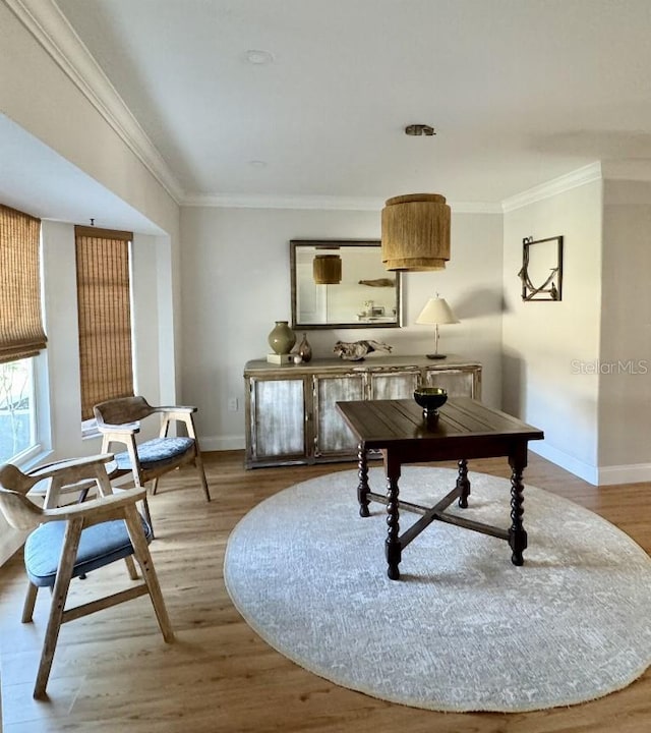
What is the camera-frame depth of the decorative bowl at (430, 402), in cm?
284.2
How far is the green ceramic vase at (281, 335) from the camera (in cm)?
455.1
